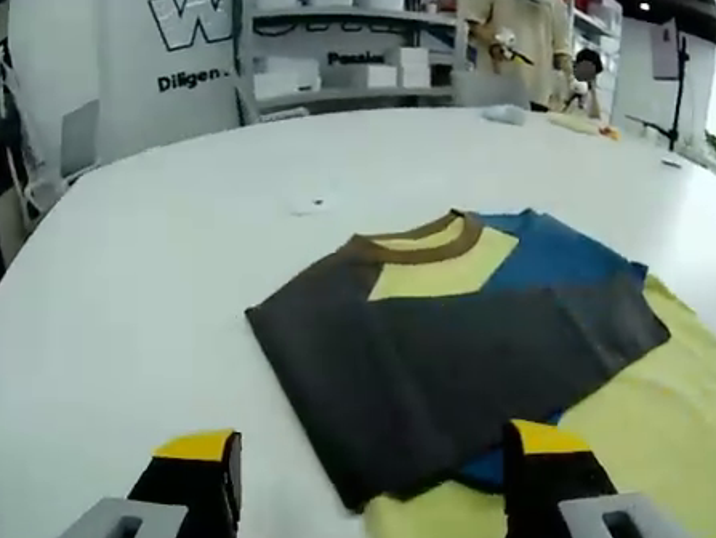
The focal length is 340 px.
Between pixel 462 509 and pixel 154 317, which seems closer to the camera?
pixel 462 509

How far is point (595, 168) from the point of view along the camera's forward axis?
0.566 metres

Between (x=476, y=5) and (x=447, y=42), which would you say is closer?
(x=476, y=5)

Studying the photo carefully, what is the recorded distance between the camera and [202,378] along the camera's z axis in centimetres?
18.9

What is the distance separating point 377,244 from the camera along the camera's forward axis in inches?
11.56

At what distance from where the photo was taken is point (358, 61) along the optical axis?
7.876 ft

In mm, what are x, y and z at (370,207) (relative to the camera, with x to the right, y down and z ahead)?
(14, -69, 374)

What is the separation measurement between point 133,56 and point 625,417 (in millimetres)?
2690

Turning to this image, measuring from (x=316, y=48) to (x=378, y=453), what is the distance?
273.8cm

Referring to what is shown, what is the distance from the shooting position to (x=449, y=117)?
879mm

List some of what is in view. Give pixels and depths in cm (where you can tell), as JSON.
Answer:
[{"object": "standing person", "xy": [526, 31], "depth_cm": 111.3}, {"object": "folded garment", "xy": [446, 327], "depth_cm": 21.3}, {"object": "white table", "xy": [141, 295], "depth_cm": 25.6}, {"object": "pale yellow template", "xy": [654, 439]}]

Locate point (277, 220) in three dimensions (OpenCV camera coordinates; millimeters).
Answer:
(-86, -52, 355)

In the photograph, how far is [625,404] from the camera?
151 millimetres

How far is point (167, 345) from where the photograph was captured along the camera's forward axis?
21.0cm

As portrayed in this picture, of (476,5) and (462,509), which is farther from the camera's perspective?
(476,5)

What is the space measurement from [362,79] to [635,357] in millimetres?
2408

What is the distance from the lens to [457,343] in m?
0.201

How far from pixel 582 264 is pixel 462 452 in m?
0.222
